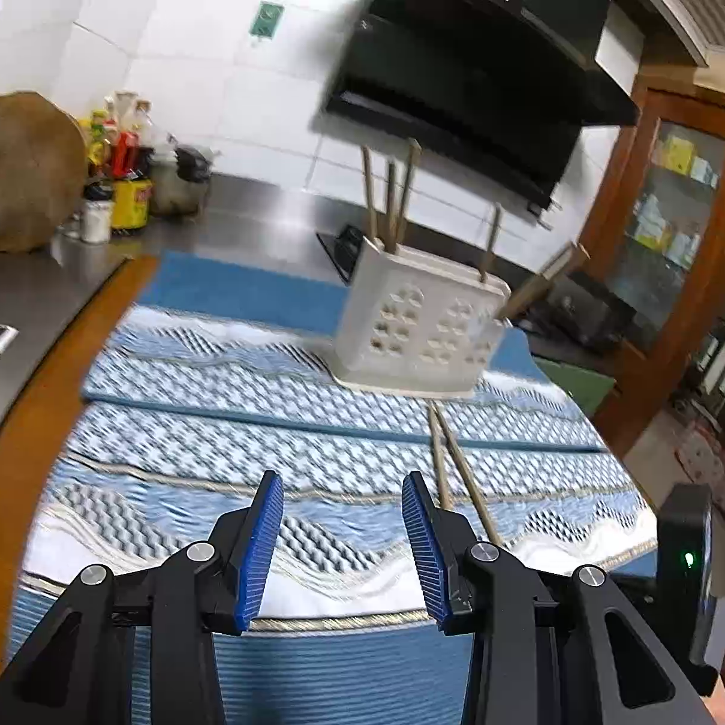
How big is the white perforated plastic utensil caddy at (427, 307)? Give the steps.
Real size ≈ 15.7 cm
Edges: (403, 392), (442, 257)
Apparent size = √((442 − 403)² + (392 − 257)²) = 141 px
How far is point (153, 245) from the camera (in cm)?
61.1
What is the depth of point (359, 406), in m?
0.362
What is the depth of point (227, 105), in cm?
80.4
